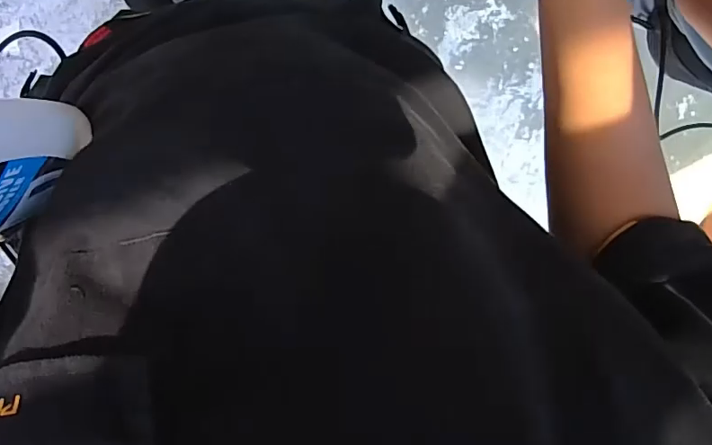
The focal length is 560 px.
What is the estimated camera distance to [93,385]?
0.565 feet

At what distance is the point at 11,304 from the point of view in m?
0.243

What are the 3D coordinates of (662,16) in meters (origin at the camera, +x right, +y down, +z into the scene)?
(0.311, -0.191, 0.464)

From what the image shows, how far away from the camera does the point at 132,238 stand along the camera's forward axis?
0.796 ft

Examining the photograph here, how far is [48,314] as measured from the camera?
0.206 meters

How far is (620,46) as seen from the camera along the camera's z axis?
247 mm

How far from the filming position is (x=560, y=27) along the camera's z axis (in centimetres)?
24.9

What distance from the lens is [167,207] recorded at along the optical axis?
248 millimetres

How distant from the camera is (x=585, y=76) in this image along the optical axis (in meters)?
0.256

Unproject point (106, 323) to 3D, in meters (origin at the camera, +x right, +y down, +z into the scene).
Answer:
(-0.098, 0.043, 0.203)

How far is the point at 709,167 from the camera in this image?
1786 millimetres
